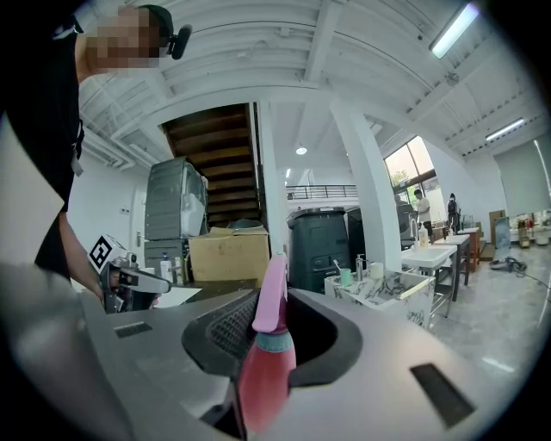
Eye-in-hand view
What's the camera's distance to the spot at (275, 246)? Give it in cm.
99.6 centimetres
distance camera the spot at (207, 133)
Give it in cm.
156.5 centimetres
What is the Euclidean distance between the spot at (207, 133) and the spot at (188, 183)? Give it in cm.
99.6 centimetres
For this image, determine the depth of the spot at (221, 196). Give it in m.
2.328 metres
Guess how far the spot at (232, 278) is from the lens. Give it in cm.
75.8 centimetres
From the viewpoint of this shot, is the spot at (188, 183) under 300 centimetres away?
yes
